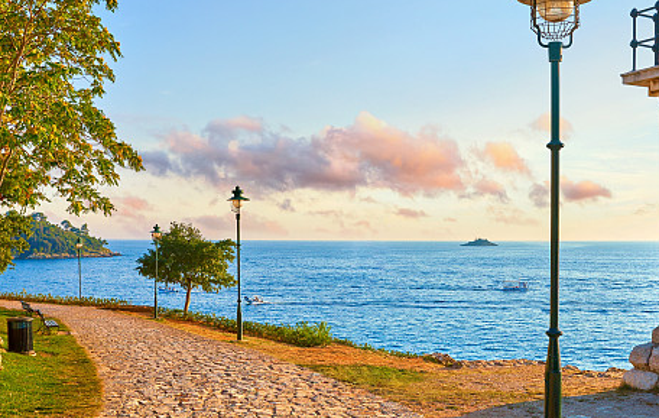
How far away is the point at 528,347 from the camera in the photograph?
4865 centimetres

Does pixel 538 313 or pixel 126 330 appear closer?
pixel 126 330

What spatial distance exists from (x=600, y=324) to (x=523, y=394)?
5478 cm

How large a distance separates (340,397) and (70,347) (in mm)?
12259

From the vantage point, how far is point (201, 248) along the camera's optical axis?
153ft

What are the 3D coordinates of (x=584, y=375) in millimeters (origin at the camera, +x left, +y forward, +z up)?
(-6327, 16879, -4116)

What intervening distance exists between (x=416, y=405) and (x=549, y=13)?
7325mm

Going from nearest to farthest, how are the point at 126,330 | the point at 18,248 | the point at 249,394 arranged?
the point at 249,394
the point at 126,330
the point at 18,248

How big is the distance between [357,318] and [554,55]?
6372cm

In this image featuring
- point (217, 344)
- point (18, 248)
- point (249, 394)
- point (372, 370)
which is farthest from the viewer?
point (18, 248)

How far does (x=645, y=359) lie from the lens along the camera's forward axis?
13083mm

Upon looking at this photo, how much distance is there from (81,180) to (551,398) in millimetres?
18023

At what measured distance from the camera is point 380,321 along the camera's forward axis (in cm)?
6775

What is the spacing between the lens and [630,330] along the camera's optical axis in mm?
58601

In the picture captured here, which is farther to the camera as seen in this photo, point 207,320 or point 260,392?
point 207,320

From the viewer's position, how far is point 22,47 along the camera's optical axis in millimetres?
18977

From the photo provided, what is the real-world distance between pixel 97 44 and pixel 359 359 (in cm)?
1187

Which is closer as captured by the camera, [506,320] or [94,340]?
[94,340]

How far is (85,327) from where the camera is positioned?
30266 mm

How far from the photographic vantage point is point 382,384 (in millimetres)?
15023

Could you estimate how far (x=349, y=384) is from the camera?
1505cm

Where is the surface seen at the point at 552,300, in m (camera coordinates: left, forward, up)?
(-2.80, 8.52, -1.14)

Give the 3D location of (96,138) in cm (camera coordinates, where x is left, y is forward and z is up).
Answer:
(690, 2131, 213)
